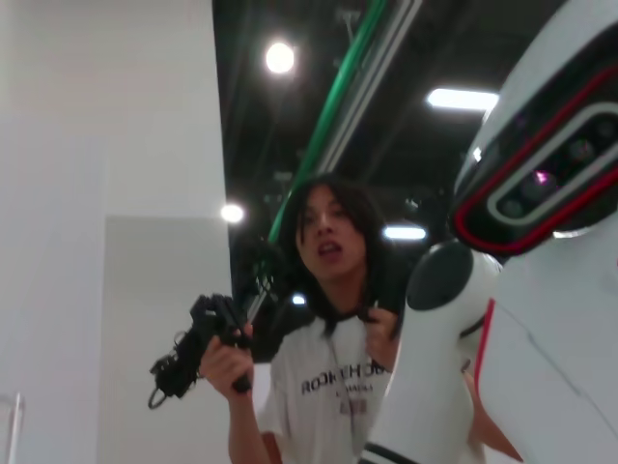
**Which lies at a shorter distance from the camera: the spot at column 55, row 317 or the spot at column 16, row 108?
1) the spot at column 55, row 317 2) the spot at column 16, row 108**
1)

**How far off is the spot at column 443, row 93 from the spot at column 269, row 176?
1) 1.62 m 2) 0.90 m 3) 0.27 m 4) 0.49 m**
1)

**More than 6.4 m between the camera and the spot at column 324, row 160?
1) No 2) Yes**
1)

